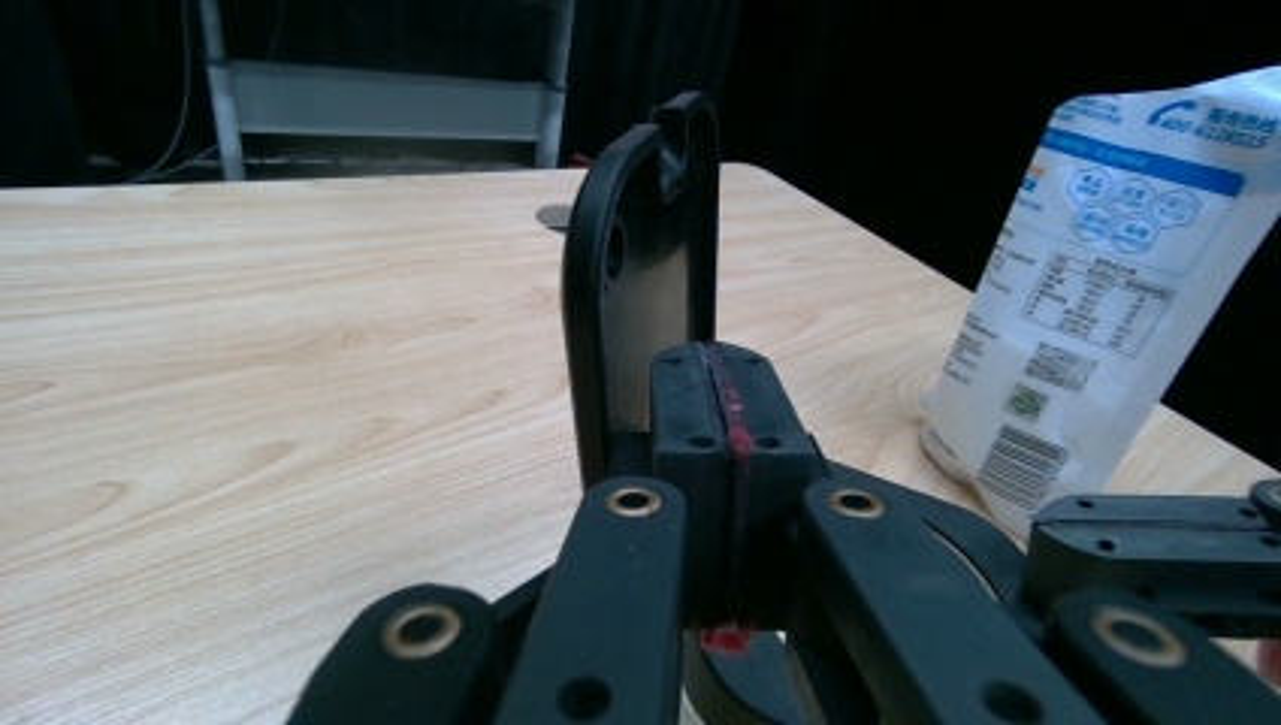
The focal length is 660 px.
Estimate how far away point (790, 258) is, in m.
0.47
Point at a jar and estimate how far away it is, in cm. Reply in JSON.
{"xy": [1104, 288], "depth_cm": 23.6}
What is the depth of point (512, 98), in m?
1.60
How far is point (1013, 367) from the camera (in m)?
0.26
